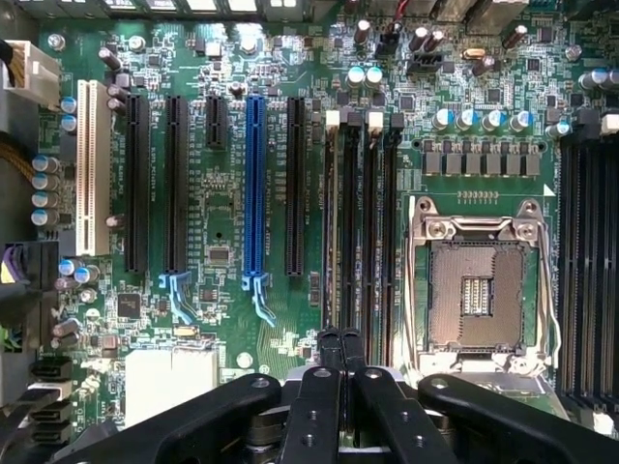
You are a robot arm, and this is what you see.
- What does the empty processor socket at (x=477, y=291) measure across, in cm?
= 4.7
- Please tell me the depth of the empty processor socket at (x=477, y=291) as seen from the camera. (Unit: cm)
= 19.8
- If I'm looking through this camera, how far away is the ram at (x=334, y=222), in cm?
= 19.6
